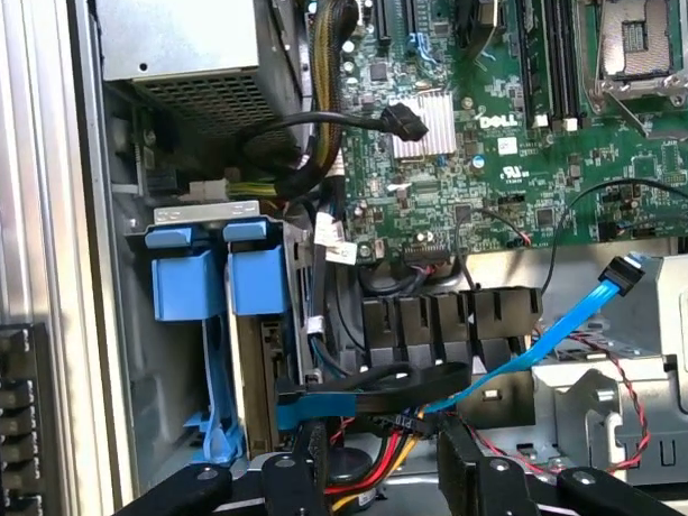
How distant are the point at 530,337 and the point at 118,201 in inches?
8.60

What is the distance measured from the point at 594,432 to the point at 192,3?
24.6cm

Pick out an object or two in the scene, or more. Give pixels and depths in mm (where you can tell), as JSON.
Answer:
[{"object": "bright blue data cable", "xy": [549, 340]}, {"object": "disk", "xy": [260, 367], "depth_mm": 189}, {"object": "green motherboard", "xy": [525, 164], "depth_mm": 318}]

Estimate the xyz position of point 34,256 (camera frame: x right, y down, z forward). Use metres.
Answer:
(-0.246, -0.001, 0.348)

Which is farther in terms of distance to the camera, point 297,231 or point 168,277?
point 297,231

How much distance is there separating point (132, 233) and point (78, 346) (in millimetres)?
217

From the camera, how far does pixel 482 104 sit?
31.8 centimetres

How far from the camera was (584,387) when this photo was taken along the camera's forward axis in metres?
0.202

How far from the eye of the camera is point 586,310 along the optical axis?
0.656 ft

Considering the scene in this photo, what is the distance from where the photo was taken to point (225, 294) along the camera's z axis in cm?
20.0

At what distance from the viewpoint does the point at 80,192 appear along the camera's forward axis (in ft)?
1.140

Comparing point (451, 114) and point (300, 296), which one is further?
point (451, 114)

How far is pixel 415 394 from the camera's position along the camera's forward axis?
0.157 metres

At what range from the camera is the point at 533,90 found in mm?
304

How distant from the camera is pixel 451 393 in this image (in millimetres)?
168

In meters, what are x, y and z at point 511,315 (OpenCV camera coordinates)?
(0.093, 0.032, 0.244)

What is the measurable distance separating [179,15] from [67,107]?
0.763 feet

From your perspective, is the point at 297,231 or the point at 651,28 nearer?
the point at 297,231
